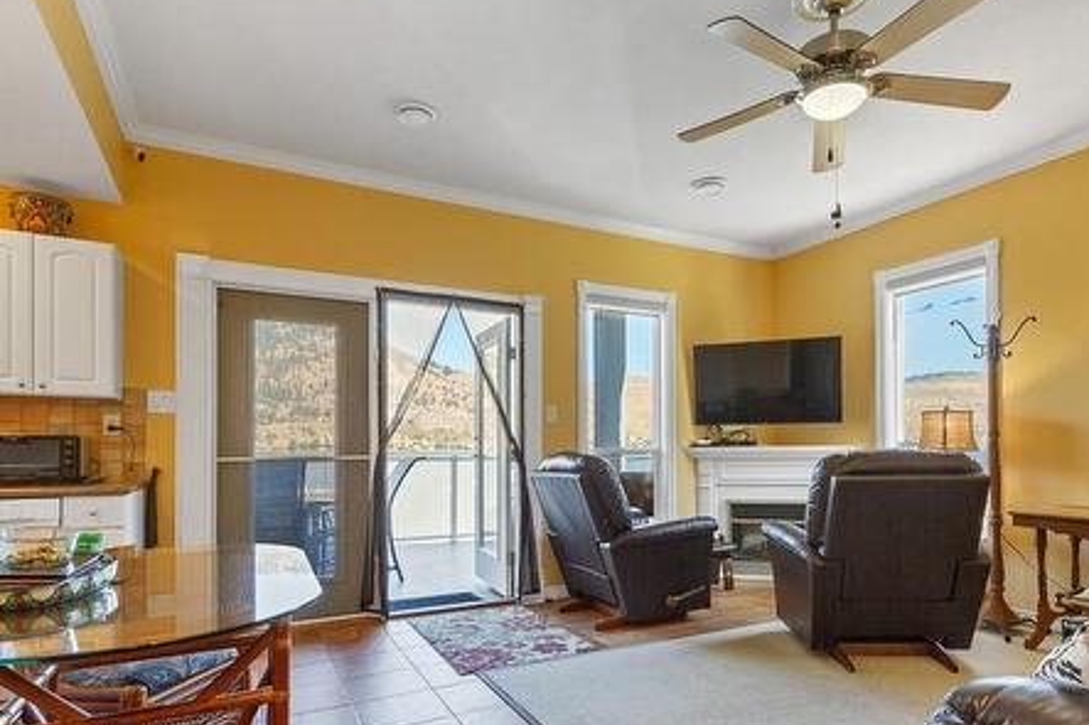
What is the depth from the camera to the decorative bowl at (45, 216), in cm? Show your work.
Edges: (10, 207), (73, 219)
Physical size parallel to the image plane ≈ 30.8 cm
Size in pixels = sqrt((73 - 10)^2 + (219 - 207)^2) = 64 px
Focal length ≈ 660 px
Depth = focal length * physical size / size in pixels = 660 * 30.8 / 64 = 317.6 cm
